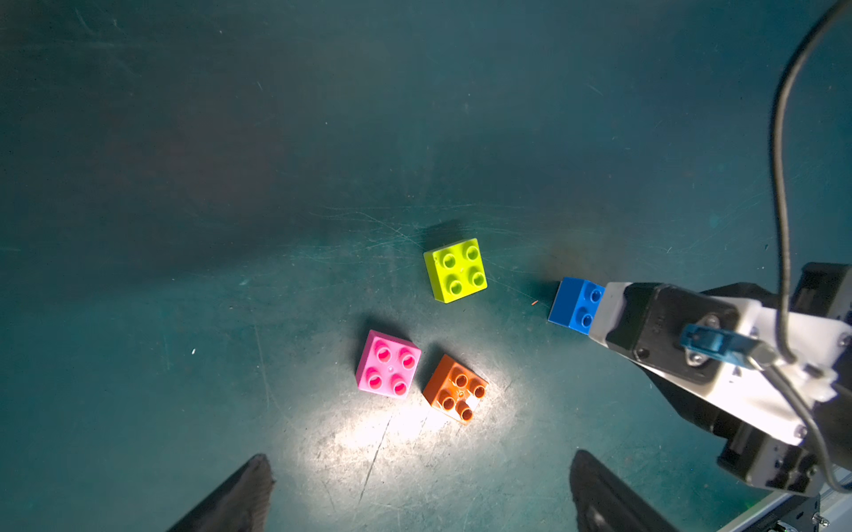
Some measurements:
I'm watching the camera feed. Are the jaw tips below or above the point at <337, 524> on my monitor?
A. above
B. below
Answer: A
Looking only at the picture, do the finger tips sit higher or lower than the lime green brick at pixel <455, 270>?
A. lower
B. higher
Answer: A
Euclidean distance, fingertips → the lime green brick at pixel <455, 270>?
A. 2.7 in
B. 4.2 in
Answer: B
